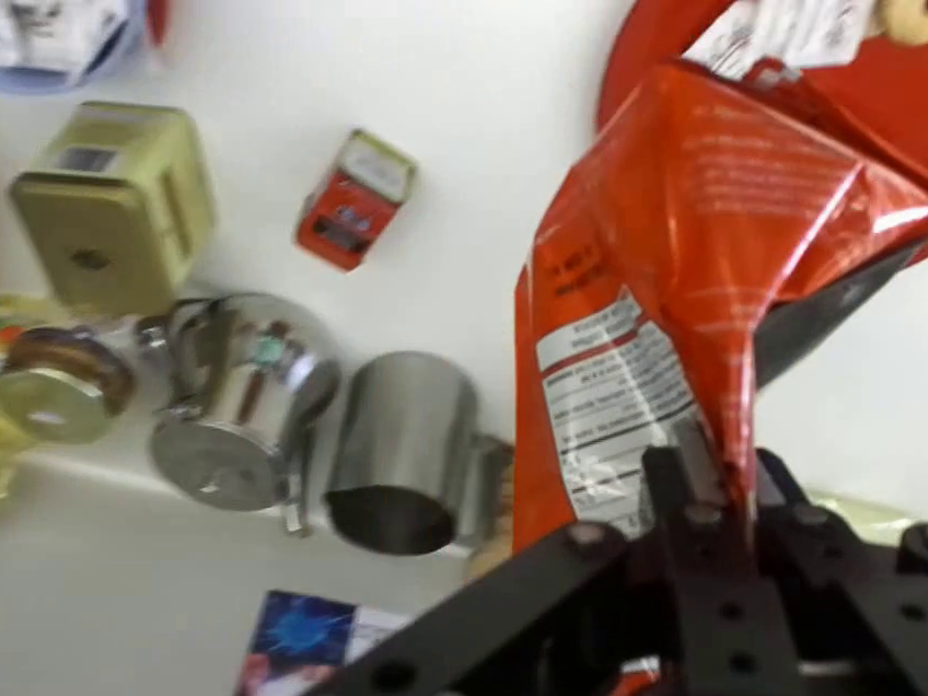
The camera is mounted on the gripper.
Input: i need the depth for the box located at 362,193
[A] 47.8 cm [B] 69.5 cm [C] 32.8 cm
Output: A
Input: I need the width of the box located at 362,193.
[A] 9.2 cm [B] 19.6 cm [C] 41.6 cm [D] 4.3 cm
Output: D
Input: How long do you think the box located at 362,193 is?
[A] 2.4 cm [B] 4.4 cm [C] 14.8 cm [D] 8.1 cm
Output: D
